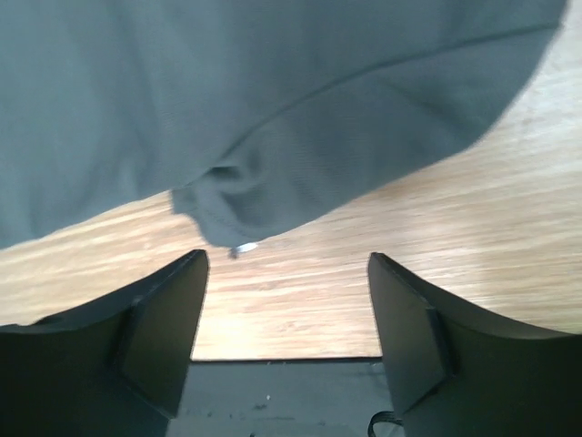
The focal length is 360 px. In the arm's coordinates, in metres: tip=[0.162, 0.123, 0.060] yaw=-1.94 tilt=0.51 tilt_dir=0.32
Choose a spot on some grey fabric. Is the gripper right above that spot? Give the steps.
Grey fabric: at (271, 111)
Where the gripper would land: (317, 211)
Gap right in the image ≈ -0.024 m
Gap up in the image ≈ 0.051 m
Image right, in the arm's axes = (cos(yaw), sin(yaw)) = (cos(-1.94), sin(-1.94)) = (-0.361, -0.933)
Image up, in the arm's axes = (-sin(yaw), cos(yaw)) = (0.933, -0.361)
Move = gap right * image right + gap up * image up = -0.024 * (-0.361, -0.933) + 0.051 * (0.933, -0.361) = (0.056, 0.004) m
Goal = tip + move = (0.162, 0.123) + (0.056, 0.004) = (0.218, 0.127) m
Length of the move = sqrt(0.056^2 + 0.004^2) = 0.056 m
Lined up (within 0.02 m)? 0.056 >= 0.02, so no
